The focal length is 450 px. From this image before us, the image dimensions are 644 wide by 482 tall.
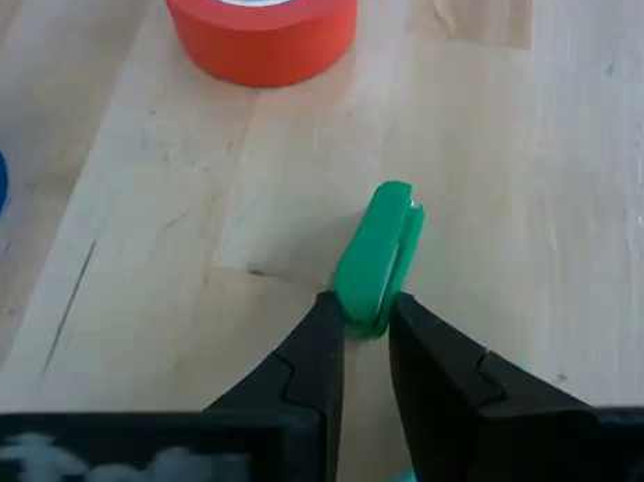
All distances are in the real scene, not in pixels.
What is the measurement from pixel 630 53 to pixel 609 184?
0.053m

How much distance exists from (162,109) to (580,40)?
14.2cm

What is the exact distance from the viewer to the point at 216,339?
0.389 feet

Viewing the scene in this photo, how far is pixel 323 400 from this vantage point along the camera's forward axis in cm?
6.2

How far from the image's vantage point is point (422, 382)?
0.077m

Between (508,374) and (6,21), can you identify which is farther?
(6,21)

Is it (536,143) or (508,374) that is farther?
(536,143)

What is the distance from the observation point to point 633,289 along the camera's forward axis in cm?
12.3

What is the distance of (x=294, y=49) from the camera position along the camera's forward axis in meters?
0.133

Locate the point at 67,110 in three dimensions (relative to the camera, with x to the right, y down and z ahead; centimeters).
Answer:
(-8.0, -4.1, 14.3)

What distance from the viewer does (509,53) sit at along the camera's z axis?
5.94 inches

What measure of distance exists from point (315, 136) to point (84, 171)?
0.070m

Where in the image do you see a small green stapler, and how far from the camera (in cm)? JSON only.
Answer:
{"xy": [379, 259], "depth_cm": 10.7}

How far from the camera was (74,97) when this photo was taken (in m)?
0.144

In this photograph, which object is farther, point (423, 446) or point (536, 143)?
point (536, 143)

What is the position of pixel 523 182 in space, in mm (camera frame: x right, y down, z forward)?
(61, -18, 134)

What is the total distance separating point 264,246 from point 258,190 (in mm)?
17

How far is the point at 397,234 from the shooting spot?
0.110 metres
